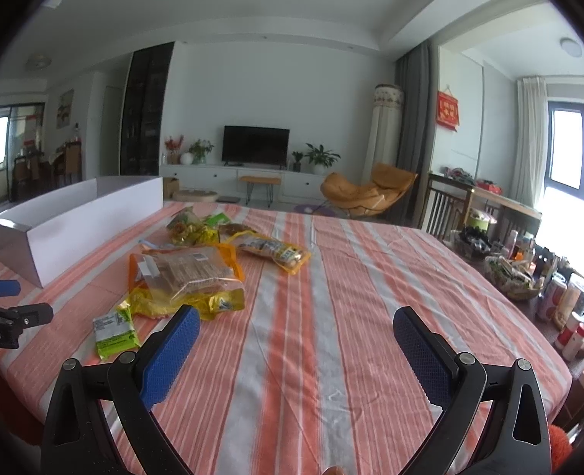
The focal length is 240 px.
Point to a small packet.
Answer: (116, 331)
